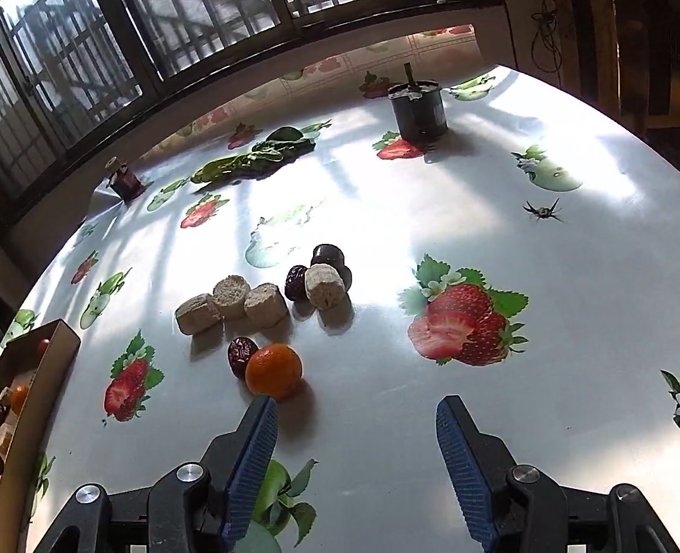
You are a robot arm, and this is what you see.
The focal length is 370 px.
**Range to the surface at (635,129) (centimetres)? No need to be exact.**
89

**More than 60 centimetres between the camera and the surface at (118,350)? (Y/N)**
N

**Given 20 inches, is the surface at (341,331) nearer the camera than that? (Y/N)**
Y

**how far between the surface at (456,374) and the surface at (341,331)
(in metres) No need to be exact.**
0.08

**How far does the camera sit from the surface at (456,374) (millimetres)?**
178

